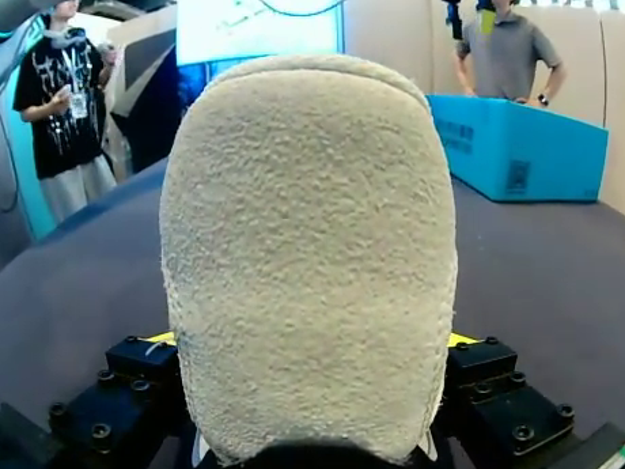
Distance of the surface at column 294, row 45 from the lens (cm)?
~148.7 centimeters
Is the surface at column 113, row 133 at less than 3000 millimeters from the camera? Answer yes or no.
Yes
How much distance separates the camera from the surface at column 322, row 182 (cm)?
~5.4 centimeters
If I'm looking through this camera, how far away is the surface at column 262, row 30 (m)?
~1.419 meters
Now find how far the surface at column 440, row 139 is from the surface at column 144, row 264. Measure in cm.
~51.7 centimeters
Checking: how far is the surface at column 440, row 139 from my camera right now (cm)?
~48.5 centimeters
